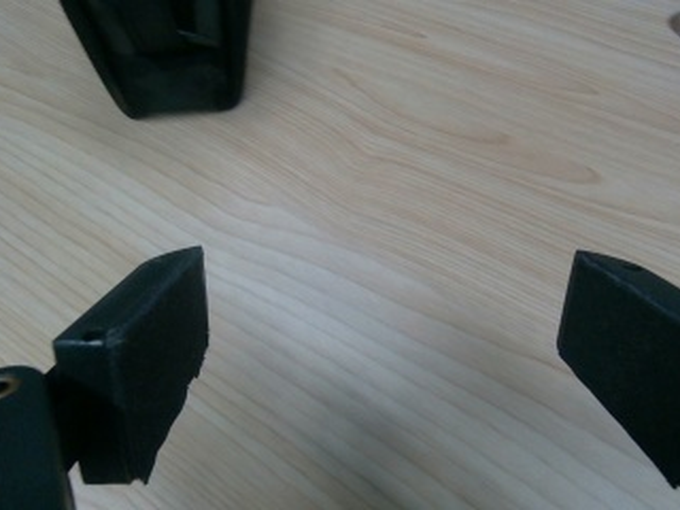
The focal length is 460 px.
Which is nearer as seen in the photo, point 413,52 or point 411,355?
point 411,355

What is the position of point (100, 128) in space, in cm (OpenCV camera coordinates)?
(-11.4, -6.0, 21.8)

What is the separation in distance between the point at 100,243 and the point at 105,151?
0.054 meters

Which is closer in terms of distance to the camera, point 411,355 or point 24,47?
point 411,355

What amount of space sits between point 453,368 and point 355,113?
13.4 centimetres

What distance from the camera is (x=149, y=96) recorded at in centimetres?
21.1

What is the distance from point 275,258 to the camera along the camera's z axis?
175 mm

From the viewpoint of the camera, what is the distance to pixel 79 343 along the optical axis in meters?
0.061

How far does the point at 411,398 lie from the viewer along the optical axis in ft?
0.475

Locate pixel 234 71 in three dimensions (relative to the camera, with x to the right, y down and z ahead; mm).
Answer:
(-49, -85, 213)

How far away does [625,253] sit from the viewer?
0.178 metres

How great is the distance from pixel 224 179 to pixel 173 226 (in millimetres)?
31

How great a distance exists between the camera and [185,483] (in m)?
0.130

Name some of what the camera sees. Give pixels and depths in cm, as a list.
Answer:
- black pouch (162,52): 19.6 cm

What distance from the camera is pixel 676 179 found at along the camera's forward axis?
20.2cm

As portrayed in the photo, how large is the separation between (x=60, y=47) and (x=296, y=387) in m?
0.242

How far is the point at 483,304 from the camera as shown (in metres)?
0.165

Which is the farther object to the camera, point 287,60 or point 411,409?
point 287,60
